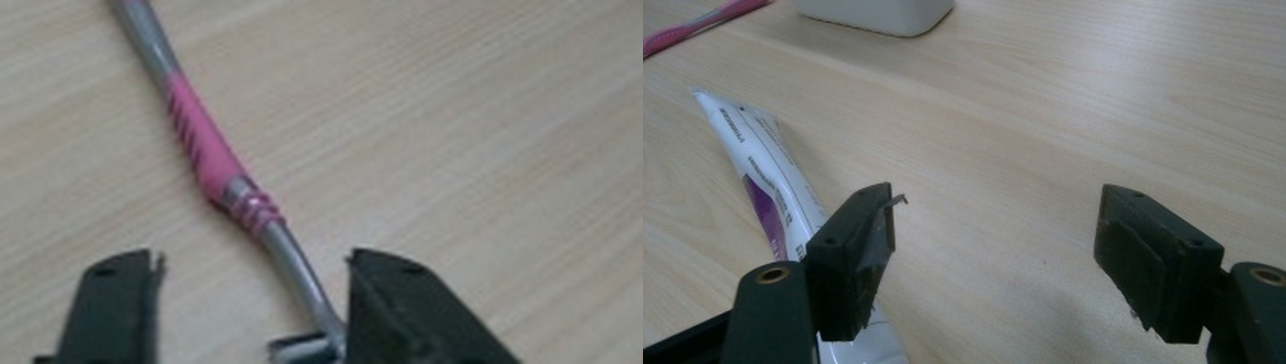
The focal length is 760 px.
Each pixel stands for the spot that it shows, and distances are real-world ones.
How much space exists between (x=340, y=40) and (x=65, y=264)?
110 mm

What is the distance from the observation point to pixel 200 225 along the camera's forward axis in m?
0.177

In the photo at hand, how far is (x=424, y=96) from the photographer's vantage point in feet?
0.731

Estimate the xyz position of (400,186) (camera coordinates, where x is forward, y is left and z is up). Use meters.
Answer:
(0.198, -0.019, -0.002)

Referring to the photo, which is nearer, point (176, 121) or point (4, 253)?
point (4, 253)

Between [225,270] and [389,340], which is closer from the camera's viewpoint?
[389,340]

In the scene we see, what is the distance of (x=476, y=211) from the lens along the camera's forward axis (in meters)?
0.198

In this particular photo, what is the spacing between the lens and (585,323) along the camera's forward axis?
183 millimetres

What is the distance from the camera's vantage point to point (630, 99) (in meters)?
0.239

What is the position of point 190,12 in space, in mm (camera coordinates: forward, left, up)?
(227, 39, 50)

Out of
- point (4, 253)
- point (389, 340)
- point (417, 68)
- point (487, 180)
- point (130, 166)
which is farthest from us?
point (417, 68)

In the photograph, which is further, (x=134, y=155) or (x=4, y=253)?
(x=134, y=155)

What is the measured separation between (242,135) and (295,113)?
0.017 meters

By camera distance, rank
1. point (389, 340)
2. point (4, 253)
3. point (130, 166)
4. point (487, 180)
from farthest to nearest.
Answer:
point (487, 180) > point (130, 166) > point (4, 253) > point (389, 340)

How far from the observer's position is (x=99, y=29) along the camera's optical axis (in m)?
0.214

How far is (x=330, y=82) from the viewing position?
0.717ft

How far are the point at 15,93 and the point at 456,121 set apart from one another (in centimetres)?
11.9

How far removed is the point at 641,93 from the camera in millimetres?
243

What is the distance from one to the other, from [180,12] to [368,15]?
57mm

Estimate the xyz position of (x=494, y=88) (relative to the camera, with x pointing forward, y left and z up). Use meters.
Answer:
(0.231, -0.048, 0.026)

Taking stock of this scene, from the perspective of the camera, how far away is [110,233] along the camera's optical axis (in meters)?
0.170

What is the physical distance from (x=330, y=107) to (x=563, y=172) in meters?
0.064

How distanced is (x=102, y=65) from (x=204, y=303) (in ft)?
0.262
